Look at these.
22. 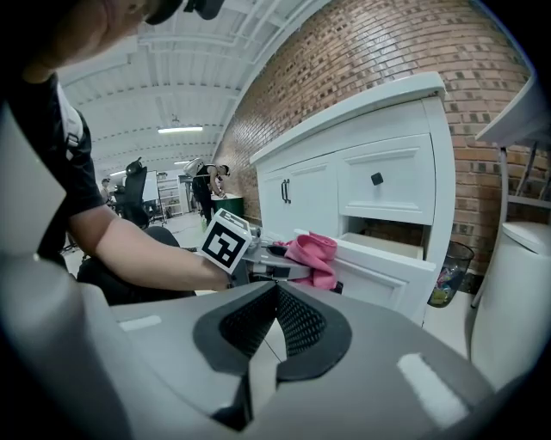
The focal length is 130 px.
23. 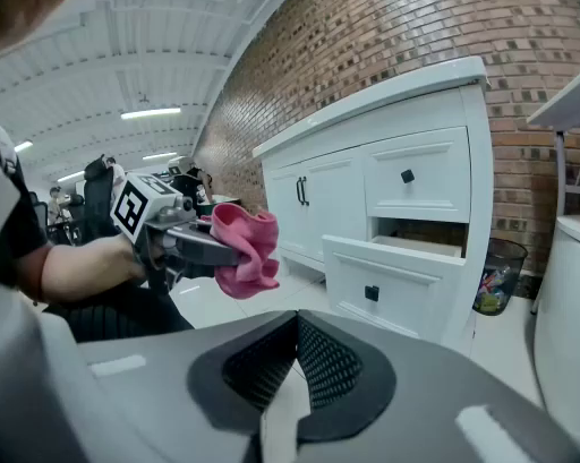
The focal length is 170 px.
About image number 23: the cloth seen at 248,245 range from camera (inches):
7.3
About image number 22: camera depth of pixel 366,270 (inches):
7.3
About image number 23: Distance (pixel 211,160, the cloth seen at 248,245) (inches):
184.5
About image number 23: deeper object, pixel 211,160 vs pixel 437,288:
pixel 211,160
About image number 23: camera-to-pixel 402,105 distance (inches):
12.9
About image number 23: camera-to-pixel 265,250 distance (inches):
8.0
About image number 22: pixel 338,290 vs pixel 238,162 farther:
pixel 238,162
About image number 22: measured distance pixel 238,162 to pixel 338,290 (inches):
119.5
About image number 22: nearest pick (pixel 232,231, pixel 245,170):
pixel 232,231
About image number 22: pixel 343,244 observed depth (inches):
8.8
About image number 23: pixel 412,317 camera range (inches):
10.3
